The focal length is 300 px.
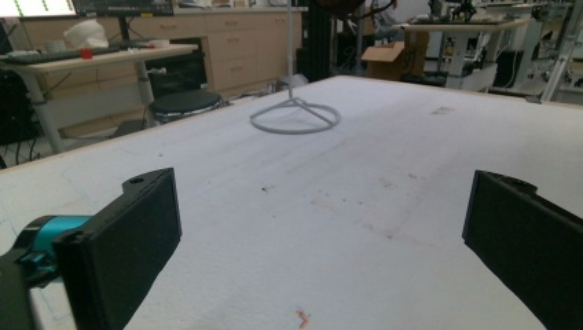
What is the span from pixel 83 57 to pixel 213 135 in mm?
1209

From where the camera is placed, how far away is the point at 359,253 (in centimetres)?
20.4

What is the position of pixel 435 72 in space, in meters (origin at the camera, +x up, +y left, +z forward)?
(1.044, -1.613, 3.340)

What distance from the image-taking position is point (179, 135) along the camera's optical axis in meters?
0.41

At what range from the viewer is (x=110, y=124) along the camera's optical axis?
7.285 ft

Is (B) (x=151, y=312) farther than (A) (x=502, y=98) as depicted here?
No

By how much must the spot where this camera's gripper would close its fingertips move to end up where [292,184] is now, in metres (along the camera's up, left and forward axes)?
(-0.012, 0.009, 0.175)

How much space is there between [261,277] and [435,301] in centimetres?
10.3

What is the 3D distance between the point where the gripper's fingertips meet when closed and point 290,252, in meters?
0.11

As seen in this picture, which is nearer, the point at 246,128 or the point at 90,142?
the point at 246,128

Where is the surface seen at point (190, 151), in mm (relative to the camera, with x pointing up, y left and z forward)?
(16, 124, 364)

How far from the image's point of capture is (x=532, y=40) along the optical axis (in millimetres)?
2751

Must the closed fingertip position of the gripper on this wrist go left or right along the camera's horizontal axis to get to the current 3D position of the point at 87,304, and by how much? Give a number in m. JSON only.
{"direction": "left", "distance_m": 0.047}

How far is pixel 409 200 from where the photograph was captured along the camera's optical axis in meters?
0.26

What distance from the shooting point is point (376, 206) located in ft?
0.82

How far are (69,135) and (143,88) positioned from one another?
661mm

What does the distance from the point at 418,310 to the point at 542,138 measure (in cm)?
34.1

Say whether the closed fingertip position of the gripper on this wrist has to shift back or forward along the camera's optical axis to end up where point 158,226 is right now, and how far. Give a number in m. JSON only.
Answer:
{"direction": "back", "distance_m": 0.037}

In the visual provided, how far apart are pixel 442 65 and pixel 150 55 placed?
341.5cm

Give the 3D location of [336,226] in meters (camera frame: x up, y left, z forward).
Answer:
(-0.047, -0.034, 0.231)

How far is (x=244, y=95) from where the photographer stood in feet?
10.26

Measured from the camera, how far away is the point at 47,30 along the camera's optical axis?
1.88m

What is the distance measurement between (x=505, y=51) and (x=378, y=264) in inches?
129.06

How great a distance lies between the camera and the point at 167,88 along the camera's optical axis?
2.61 meters

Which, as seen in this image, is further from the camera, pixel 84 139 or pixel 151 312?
pixel 84 139

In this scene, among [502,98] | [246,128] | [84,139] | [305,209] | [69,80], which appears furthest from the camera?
[84,139]

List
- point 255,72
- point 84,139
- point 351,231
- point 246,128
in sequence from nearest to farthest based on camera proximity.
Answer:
point 351,231
point 246,128
point 84,139
point 255,72
